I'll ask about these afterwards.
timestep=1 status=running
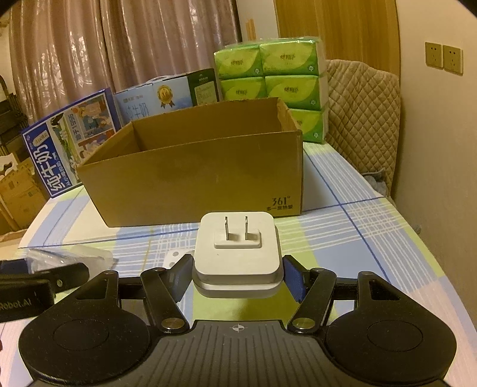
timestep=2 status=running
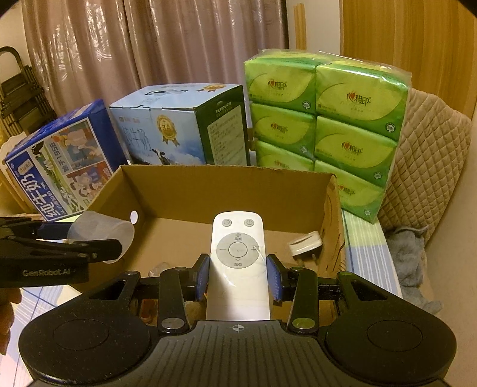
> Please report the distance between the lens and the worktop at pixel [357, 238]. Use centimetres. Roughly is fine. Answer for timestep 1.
26
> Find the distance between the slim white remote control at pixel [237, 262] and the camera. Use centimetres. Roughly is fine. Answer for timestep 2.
14
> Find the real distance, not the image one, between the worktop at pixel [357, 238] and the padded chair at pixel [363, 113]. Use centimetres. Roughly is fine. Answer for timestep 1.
56
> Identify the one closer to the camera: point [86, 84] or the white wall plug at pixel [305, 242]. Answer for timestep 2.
white wall plug at pixel [305, 242]
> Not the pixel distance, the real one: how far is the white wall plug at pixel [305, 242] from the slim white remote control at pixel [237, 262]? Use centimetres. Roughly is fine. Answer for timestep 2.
18
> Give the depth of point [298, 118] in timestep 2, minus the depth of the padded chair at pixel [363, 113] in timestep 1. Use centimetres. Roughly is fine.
-29
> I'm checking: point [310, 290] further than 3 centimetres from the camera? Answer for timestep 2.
Yes.
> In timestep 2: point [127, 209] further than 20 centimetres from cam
Yes.
